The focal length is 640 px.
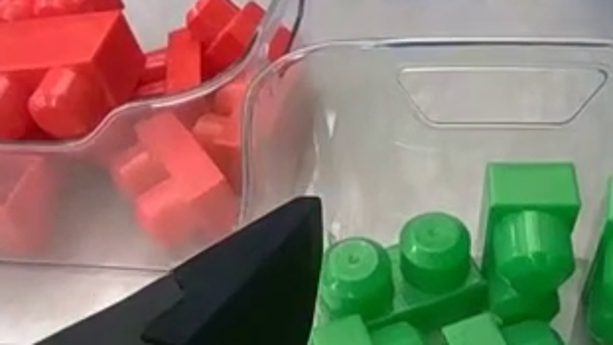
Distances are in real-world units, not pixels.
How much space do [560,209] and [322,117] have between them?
180 millimetres

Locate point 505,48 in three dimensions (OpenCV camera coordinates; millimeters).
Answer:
(127, -79, 389)

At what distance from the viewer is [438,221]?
238 millimetres

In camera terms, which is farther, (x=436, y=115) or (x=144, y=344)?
(x=436, y=115)

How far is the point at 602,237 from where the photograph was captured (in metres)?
0.209

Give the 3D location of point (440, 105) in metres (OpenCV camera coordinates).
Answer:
(0.077, -0.038, 0.359)

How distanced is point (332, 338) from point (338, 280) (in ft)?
0.094

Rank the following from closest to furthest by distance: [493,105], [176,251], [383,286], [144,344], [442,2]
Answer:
[144,344], [383,286], [176,251], [493,105], [442,2]

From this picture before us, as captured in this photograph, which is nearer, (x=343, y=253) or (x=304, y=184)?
(x=343, y=253)

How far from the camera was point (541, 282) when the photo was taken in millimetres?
208

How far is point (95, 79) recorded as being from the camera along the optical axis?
11.44 inches

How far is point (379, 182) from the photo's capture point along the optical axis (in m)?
0.323

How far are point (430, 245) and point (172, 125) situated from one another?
0.330ft

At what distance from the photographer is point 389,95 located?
0.370 m

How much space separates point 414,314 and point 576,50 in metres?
0.235

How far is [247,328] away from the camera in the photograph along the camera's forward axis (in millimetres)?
78

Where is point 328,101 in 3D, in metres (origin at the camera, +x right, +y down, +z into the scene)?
(0.014, -0.042, 0.374)

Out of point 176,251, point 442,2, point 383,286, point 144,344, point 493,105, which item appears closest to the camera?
point 144,344

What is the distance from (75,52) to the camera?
29.1cm

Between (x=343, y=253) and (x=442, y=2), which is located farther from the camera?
(x=442, y=2)

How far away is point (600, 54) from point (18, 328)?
342 millimetres

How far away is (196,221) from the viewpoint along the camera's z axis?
0.919 ft

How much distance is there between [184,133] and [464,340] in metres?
0.119
